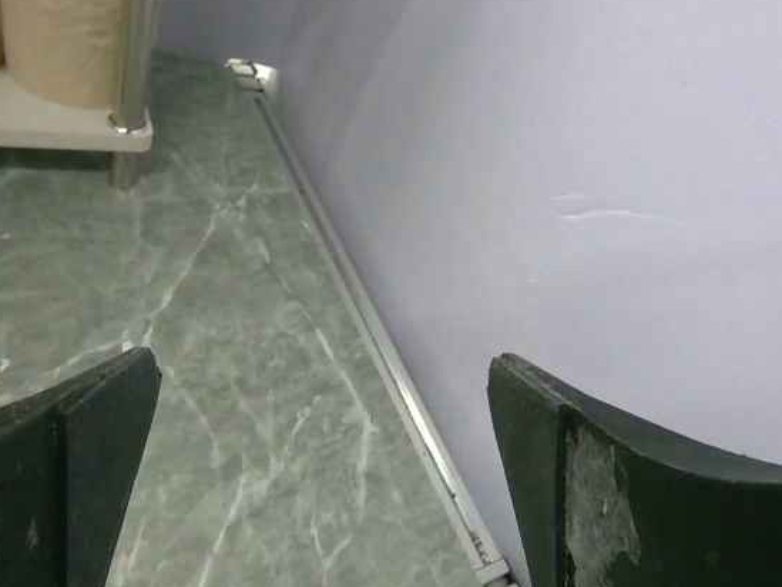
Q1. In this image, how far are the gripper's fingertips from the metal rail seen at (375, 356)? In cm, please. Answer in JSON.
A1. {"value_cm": 34.5}

